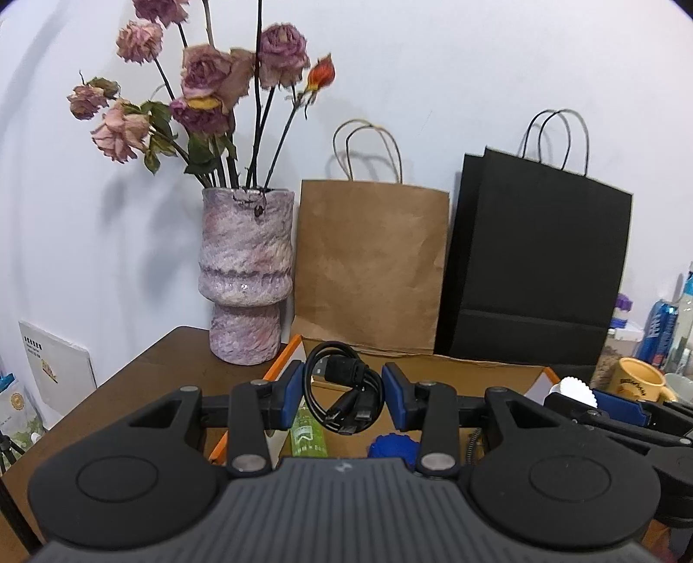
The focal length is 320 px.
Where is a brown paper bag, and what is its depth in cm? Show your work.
Position in the image: (371, 241)
Opposite edges: (297, 228), (445, 242)
Apparent size = sqrt((445 - 297)^2 + (242 - 228)^2) = 149 px
Real size ≈ 20.5 cm
Distance = focal length * real size / apparent size = 320 * 20.5 / 149 = 44.0 cm
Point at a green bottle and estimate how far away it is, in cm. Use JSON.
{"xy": [306, 431], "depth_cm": 28.0}
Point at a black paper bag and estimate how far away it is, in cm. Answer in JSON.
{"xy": [540, 239], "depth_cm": 35.0}
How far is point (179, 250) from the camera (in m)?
0.521
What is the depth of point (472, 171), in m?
0.390
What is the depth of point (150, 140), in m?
0.310
